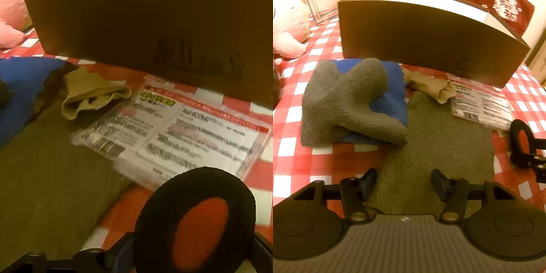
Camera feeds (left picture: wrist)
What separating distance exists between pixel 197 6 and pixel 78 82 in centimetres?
14.5

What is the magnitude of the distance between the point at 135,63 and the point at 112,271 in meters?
0.236

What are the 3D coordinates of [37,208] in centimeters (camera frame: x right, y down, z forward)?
(-7.7, 5.1, 19.0)

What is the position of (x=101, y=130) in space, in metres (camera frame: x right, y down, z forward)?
(-0.030, -0.006, 0.233)

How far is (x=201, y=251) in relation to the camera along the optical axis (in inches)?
4.84

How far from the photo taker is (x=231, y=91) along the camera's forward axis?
0.238 meters

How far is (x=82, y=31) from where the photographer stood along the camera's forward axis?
0.989ft

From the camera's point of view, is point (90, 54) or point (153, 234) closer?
point (153, 234)

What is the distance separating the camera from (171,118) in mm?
233

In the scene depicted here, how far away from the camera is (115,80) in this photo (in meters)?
0.299

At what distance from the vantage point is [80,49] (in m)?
0.330

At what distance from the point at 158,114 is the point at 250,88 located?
86 mm

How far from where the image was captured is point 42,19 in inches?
12.95

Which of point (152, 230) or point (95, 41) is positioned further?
point (95, 41)

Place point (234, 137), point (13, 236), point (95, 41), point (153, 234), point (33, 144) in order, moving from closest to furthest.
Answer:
point (153, 234), point (13, 236), point (234, 137), point (33, 144), point (95, 41)

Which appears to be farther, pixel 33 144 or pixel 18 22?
pixel 18 22

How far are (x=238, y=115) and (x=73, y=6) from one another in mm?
217

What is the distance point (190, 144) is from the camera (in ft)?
0.684

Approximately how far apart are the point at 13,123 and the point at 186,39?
18.1cm

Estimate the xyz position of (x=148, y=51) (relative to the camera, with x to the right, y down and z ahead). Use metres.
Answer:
(0.009, -0.087, 0.266)

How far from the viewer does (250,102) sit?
0.766 feet

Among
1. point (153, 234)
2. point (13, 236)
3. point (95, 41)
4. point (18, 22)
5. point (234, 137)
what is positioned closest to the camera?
point (153, 234)

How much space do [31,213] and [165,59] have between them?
0.185 meters
